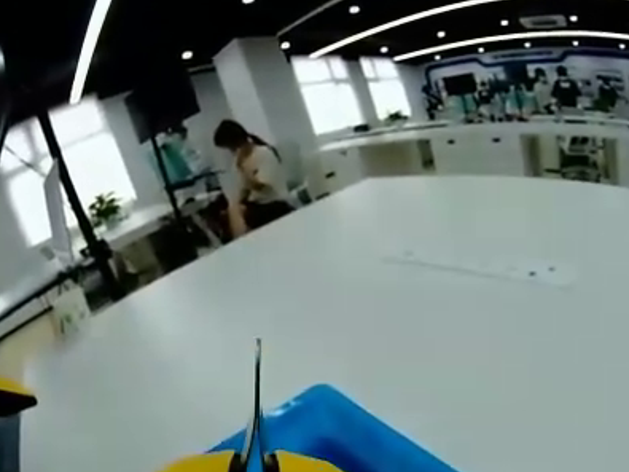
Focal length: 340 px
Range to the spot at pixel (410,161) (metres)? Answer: Close to 3.488 metres.
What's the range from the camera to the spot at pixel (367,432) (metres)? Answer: 0.173 metres.
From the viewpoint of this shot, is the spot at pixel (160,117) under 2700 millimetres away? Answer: yep
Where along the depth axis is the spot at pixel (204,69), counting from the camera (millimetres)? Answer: Somewhere near 4209 millimetres.
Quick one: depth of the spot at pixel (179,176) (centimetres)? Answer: Around 173.3 centimetres.
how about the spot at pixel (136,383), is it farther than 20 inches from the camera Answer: nope
